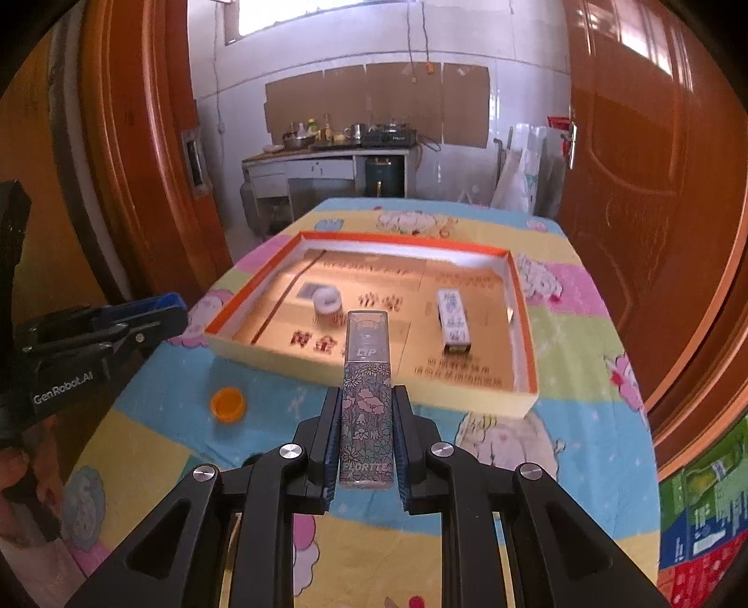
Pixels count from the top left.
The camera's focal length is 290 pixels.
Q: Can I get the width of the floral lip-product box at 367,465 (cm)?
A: 1.9 centimeters
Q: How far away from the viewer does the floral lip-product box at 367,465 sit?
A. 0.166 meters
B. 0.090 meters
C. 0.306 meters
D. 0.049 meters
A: B.
